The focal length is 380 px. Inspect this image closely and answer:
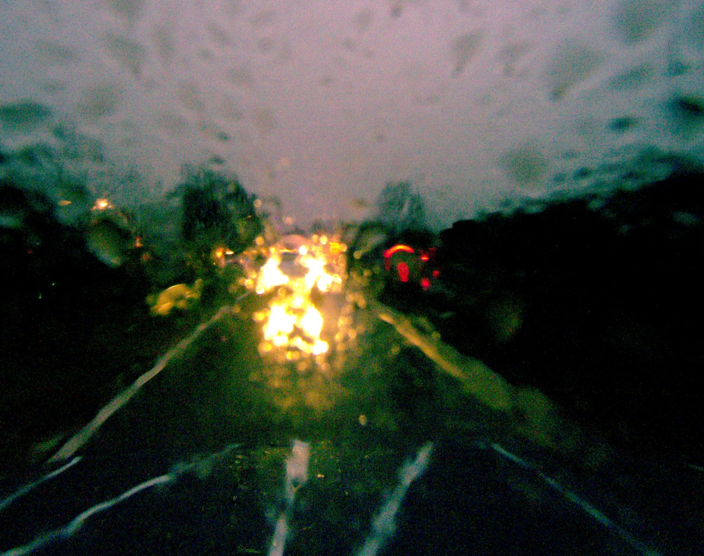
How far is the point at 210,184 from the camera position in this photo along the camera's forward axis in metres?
21.6

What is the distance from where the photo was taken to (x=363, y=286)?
47.7 feet

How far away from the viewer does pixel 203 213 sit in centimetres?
2013

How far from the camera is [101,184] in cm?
1344

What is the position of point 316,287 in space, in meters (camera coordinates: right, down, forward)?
(-1.24, 0.33, 12.60)

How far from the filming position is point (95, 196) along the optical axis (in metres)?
12.4

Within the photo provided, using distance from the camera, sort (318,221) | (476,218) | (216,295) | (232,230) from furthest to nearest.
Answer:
(318,221)
(476,218)
(232,230)
(216,295)

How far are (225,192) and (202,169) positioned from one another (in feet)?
9.96

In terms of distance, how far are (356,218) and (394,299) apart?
56.8 feet

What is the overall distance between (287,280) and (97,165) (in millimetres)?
10993

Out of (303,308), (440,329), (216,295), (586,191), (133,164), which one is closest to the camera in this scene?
(440,329)

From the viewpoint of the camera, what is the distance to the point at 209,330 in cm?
777

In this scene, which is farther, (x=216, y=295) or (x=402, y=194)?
(x=216, y=295)

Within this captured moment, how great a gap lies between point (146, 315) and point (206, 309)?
15.3ft

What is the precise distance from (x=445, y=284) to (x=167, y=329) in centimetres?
2455

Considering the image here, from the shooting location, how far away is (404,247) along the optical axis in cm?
1091

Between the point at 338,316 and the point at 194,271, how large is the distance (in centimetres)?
793

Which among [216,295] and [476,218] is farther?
[476,218]

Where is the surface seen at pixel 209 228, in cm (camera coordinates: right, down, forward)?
(-901, -308, 2273)

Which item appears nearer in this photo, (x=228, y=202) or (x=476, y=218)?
(x=228, y=202)

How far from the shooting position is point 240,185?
881 inches

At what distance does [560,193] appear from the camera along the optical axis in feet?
55.8

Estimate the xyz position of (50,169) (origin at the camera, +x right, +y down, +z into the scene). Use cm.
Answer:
(-1074, -385, 1198)
